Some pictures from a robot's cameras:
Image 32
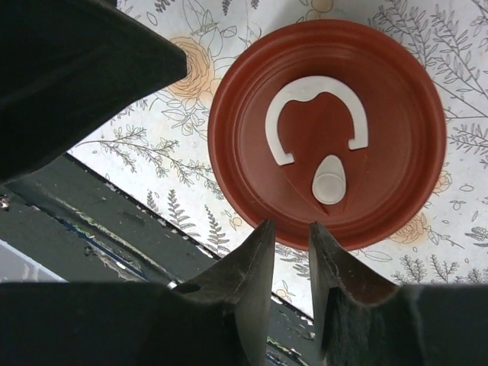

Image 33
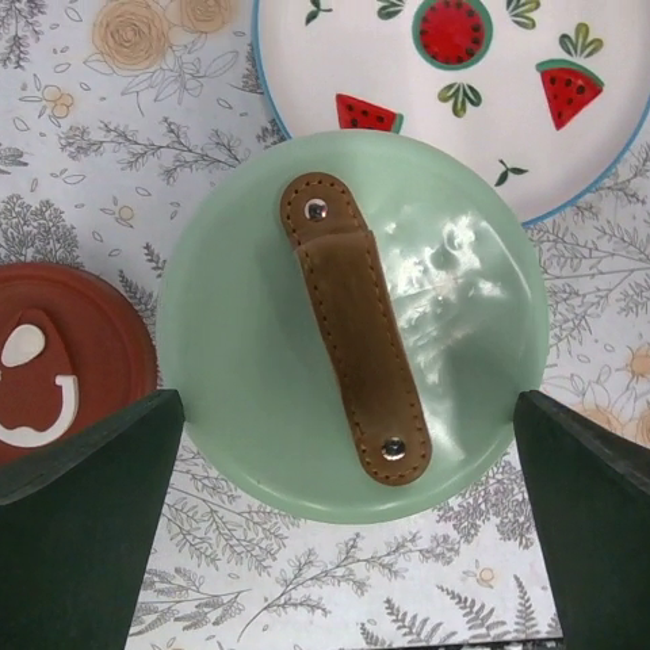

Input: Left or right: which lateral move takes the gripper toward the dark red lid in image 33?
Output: Left.
